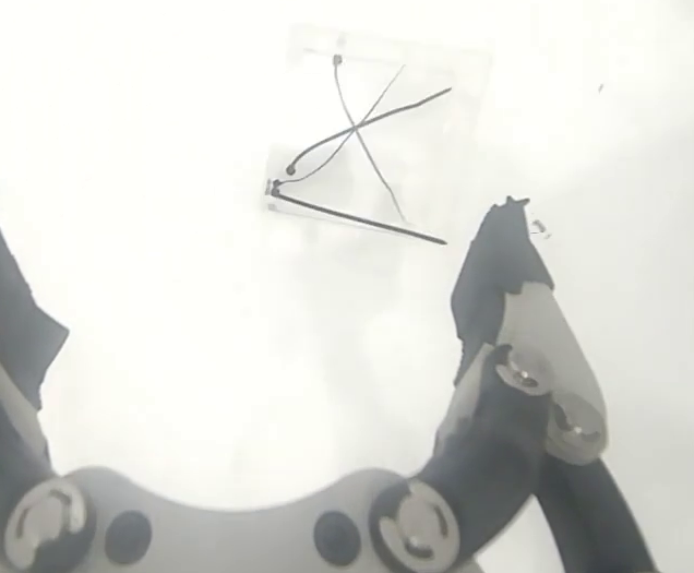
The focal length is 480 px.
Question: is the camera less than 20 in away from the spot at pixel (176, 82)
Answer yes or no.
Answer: Yes.

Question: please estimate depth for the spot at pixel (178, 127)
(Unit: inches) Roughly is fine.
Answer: Around 10 in.

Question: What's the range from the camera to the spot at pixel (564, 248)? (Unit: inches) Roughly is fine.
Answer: Somewhere near 12 in.

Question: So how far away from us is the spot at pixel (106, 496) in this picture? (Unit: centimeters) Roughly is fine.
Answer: It's about 6 cm away.

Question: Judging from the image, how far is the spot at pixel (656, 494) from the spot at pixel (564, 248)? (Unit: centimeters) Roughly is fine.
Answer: Looks like 15 cm.

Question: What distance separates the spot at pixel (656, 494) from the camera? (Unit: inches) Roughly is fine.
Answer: About 13 in from the camera.

